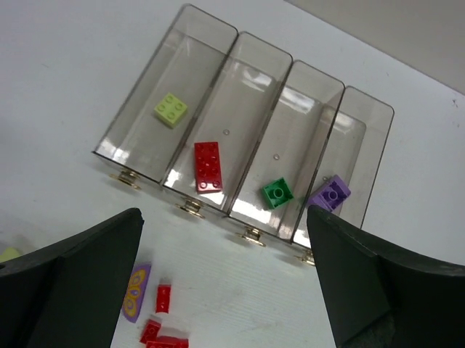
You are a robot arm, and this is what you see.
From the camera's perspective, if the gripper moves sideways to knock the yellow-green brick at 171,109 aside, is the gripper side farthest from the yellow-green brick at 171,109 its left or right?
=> Right
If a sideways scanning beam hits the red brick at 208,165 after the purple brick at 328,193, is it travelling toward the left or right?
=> Left
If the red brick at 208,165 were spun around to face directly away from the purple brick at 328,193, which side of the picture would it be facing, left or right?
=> Left
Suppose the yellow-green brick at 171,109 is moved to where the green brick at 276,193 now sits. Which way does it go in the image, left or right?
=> Right
